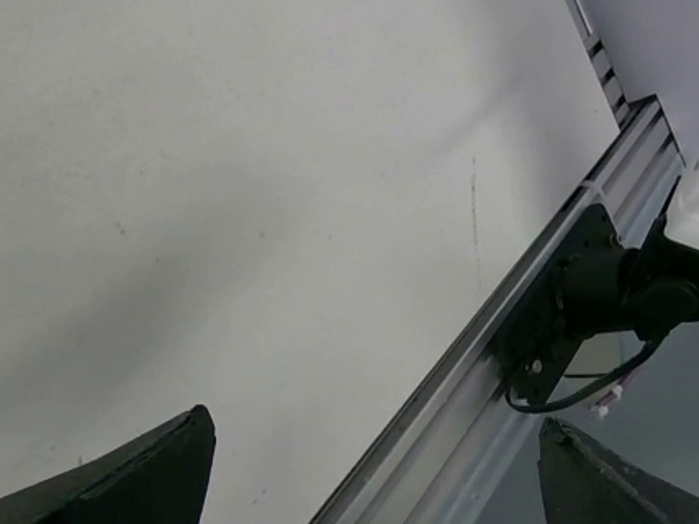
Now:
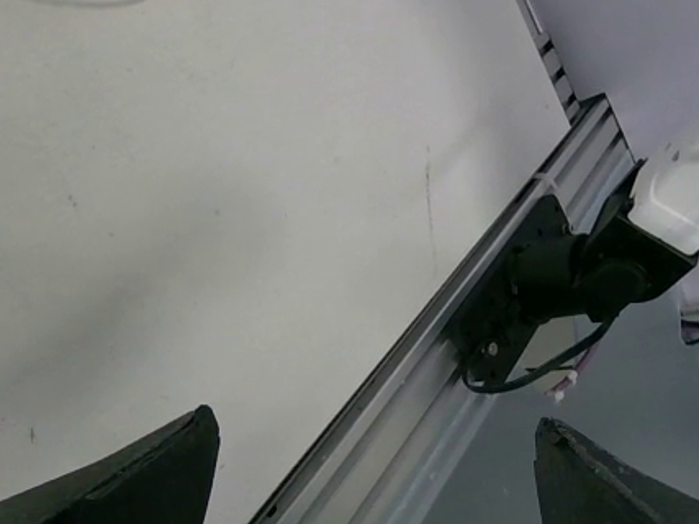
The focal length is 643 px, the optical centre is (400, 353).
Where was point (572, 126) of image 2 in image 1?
[621, 131]
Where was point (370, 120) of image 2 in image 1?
[416, 132]
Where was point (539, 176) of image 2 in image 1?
[586, 183]
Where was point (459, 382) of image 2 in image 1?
[501, 400]
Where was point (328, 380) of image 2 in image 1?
[370, 400]
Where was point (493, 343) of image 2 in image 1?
[537, 360]
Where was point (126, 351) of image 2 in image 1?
[172, 375]
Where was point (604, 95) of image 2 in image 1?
[655, 97]
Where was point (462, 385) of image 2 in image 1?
[504, 403]
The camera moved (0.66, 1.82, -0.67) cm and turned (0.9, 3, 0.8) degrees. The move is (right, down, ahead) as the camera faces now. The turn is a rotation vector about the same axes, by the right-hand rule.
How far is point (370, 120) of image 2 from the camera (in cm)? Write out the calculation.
Same point in image 1: (416, 132)
Lens distortion: small
Corrected for the turn = (416, 132) rotated by (-0.9, -3, -0.8) degrees = (379, 143)
Shift in y = 143 - 120 = 23 px
Pixels from centre = 143 - 353 = -210 px
Depth = (focal length * move down - pixels from centre * move ahead) / shift = (643 * 1.82 - (-210) * (-0.67)) / 23 = (1170.26 - 140.7) / 23 = 1029.56 / 23 = 44.8 cm
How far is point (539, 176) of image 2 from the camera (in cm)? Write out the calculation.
Same point in image 1: (586, 183)
Lens distortion: small
Corrected for the turn = (586, 183) rotated by (-0.9, -3, -0.8) degrees = (547, 194)
Shift in y = 194 - 176 = 18 px
Pixels from centre = 194 - 353 = -159 px
Depth = (focal length * move down - pixels from centre * move ahead) / shift = (643 * 1.82 - (-159) * (-0.67)) / 18 = (1170.26 - 106.53) / 18 = 1063.73 / 18 = 59.1 cm
